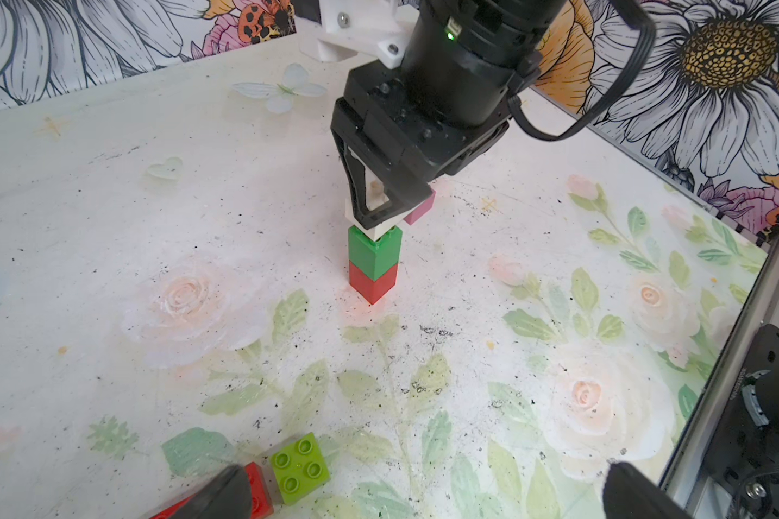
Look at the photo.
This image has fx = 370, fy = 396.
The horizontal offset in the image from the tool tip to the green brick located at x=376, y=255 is 1.8 inches left.
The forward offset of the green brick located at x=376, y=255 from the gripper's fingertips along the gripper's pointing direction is 8.1 inches.
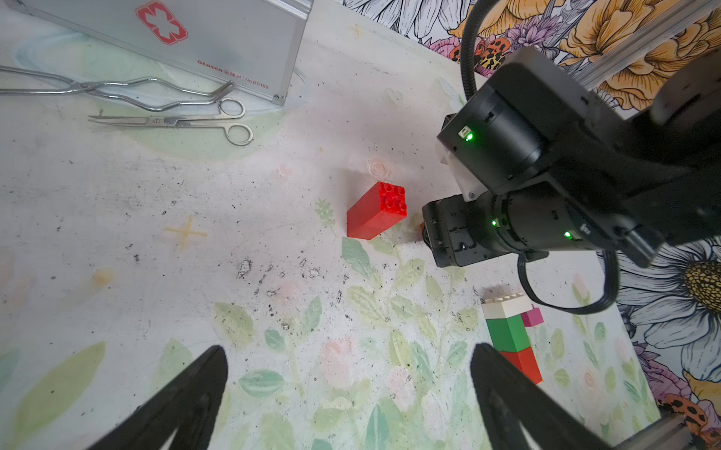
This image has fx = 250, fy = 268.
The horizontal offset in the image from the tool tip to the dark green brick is 8.0 inches right.
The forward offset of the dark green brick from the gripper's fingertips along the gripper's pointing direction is 6.5 inches.
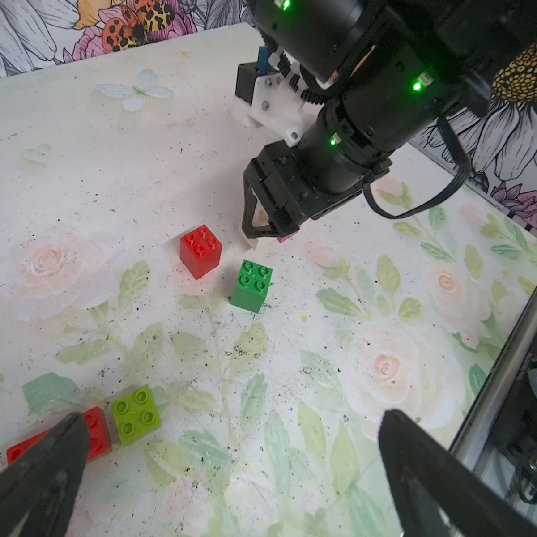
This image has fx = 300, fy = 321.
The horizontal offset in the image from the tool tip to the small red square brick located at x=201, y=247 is 1.5 inches left.
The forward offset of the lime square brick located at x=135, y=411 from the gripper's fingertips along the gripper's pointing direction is 3.9 inches.
